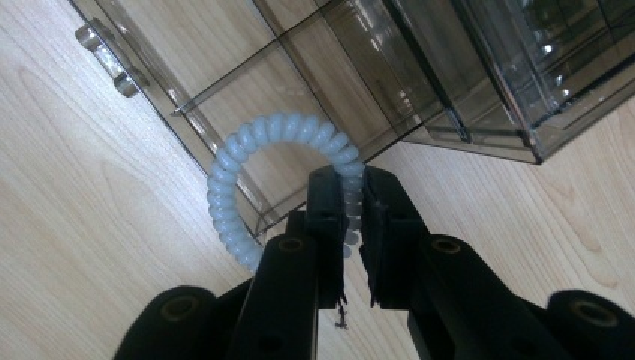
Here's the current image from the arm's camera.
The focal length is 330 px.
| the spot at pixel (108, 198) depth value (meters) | 0.179 |
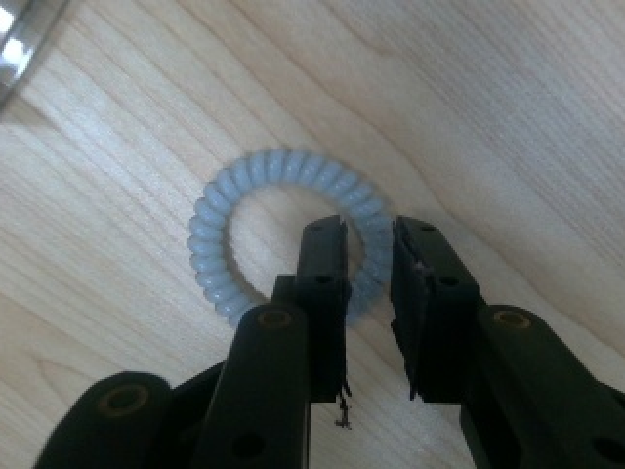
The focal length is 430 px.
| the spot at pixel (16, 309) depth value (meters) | 0.122 |
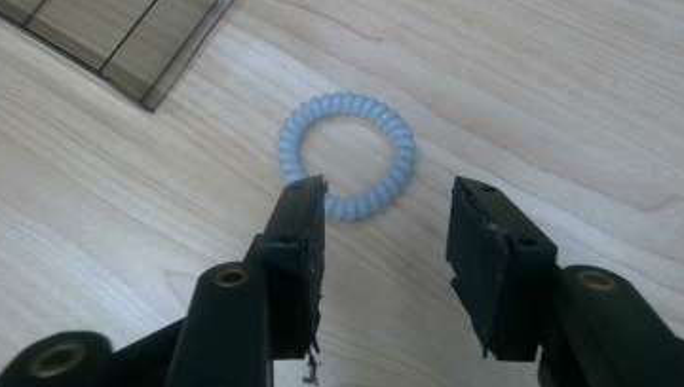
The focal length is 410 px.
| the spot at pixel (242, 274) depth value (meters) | 0.071 |
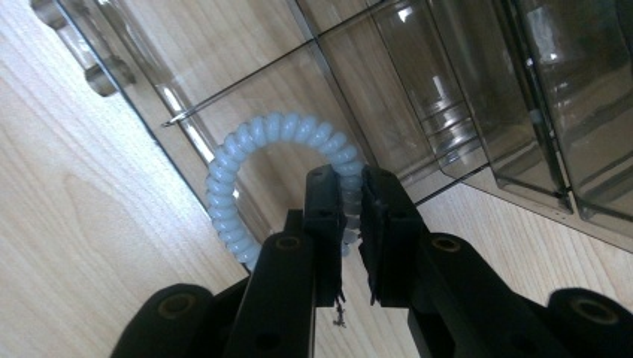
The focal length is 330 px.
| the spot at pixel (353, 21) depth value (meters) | 0.134 |
